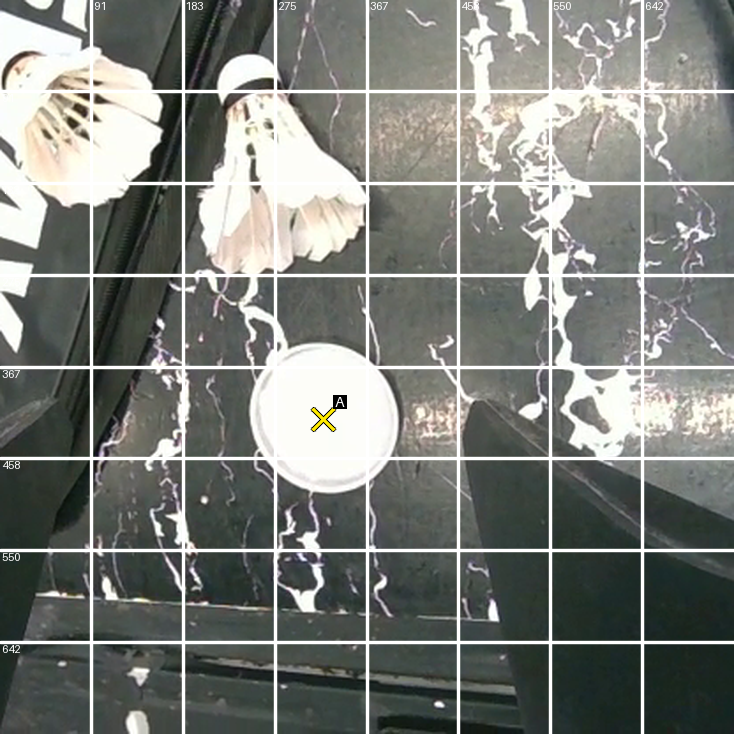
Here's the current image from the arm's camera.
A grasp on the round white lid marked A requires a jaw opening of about 68 millimeters.
